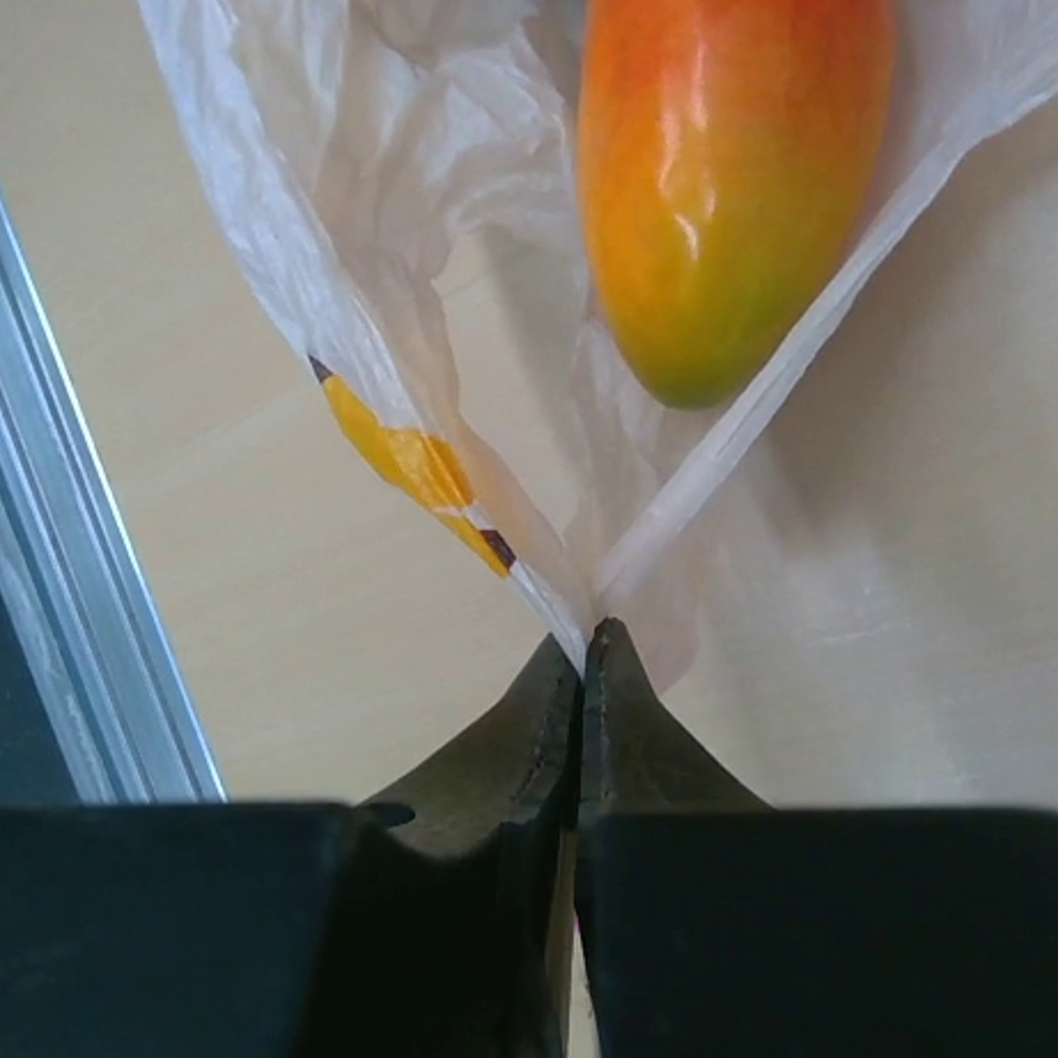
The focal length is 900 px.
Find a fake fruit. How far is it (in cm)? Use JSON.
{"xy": [737, 83], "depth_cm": 14.7}
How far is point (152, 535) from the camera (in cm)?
31.6
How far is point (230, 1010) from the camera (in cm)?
2.9
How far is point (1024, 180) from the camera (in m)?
0.173
